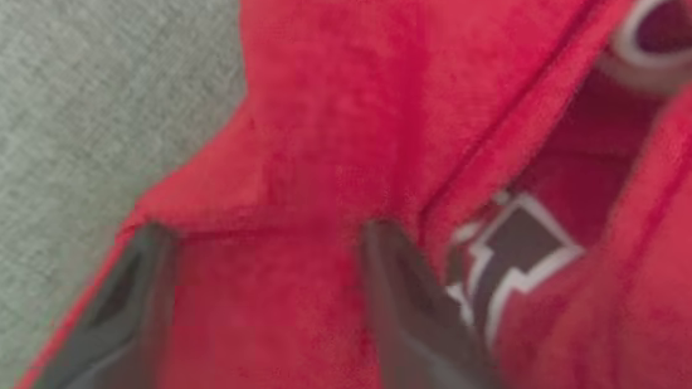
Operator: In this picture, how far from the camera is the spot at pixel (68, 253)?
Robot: 0.086m, roughly.
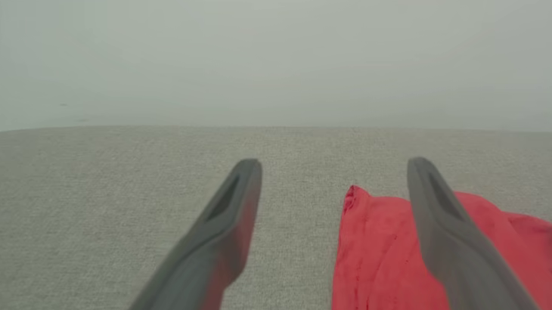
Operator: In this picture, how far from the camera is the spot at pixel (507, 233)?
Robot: 0.234m, roughly.
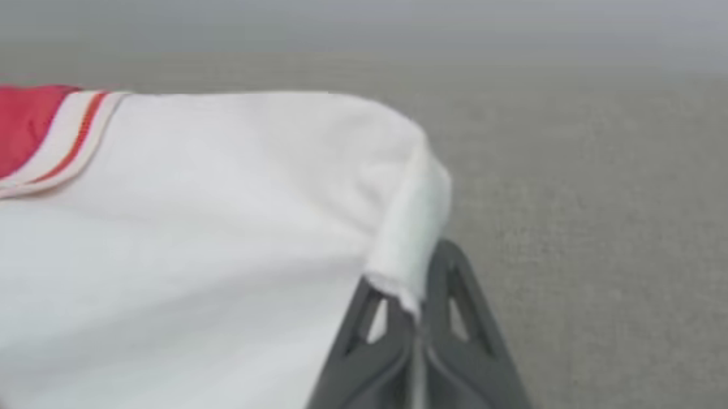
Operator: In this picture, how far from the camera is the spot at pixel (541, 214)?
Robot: 0.311m, roughly.
